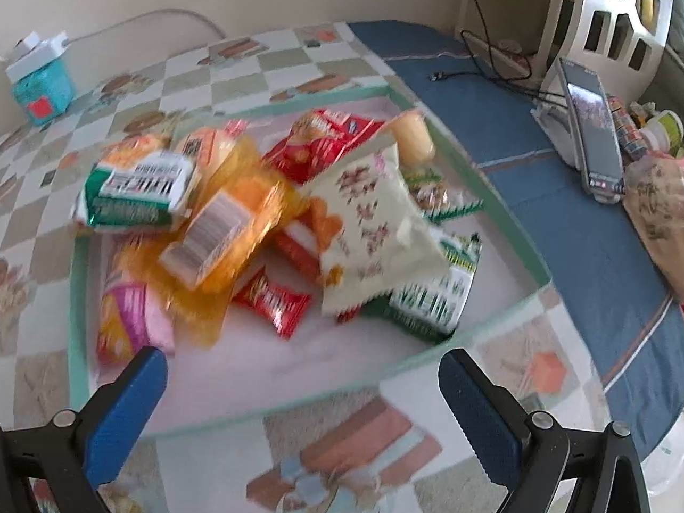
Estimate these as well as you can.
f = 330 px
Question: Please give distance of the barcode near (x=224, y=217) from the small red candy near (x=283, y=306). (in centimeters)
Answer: 6.0

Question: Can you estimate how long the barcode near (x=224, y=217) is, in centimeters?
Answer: 5.0

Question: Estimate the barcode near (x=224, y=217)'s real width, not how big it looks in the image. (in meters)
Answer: 0.023

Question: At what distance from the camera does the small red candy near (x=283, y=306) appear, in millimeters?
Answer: 185

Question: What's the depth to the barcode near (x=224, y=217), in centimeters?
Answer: 16.5

